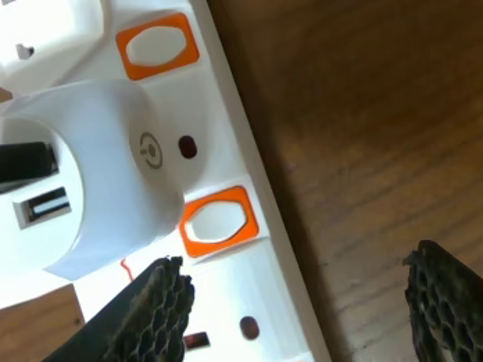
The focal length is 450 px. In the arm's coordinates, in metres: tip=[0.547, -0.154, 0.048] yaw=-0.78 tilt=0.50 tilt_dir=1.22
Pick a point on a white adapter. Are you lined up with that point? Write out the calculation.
White adapter: at (88, 14)
Going straight down, the gripper lands at: (316, 235)
Offset right in the image: about -0.063 m
Offset up in the image: about 0.068 m
Image right, in the arm's axes = (cos(yaw), sin(yaw)) = (cos(-0.78), sin(-0.78)) = (0.711, -0.703)
Image up, in the arm's axes = (-sin(yaw), cos(yaw)) = (0.703, 0.711)
Move = offset right * image right + offset up * image up = -0.063 * (0.711, -0.703) + 0.068 * (0.703, 0.711) = (0.003, 0.093) m
New position = tip + move = (0.547, -0.154) + (0.003, 0.093) = (0.550, -0.061) m
Length of the move = sqrt(0.003^2 + 0.093^2) = 0.093 m
Lined up (within 0.02 m)? 0.093 >= 0.02, so no
